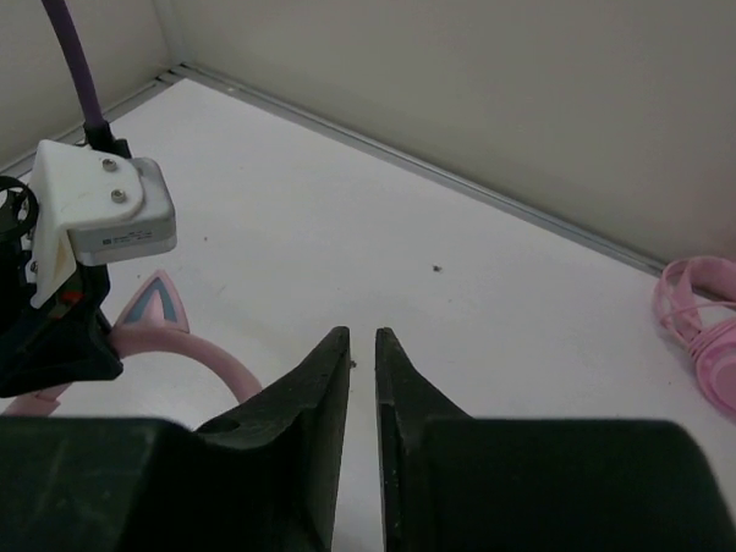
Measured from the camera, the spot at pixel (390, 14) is 604 mm away.
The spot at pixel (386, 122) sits 736 mm from the camera.
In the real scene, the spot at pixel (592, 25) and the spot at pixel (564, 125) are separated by 120 mm, point to point.
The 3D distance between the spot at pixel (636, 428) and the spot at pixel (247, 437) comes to 50 mm.
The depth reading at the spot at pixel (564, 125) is 579 mm.
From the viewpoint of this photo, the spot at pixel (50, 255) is 202 mm away.
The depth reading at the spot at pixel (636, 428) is 33 mm.
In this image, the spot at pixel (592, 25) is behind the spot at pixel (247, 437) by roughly 419 mm.
